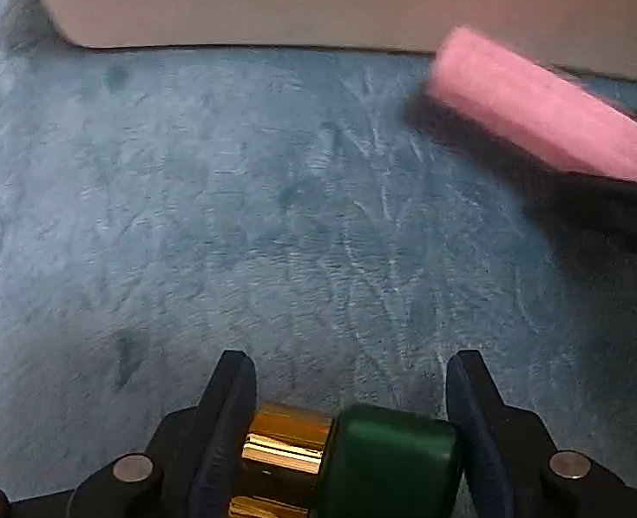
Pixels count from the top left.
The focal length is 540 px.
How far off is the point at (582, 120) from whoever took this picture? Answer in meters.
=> 0.150 meters.
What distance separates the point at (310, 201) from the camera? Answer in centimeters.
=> 17.4 centimeters.
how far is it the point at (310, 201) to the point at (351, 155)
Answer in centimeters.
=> 2.3 centimeters.
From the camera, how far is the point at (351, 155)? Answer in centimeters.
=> 18.0 centimeters.
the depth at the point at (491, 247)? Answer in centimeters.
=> 17.5 centimeters.
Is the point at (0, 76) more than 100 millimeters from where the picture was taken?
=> Yep.
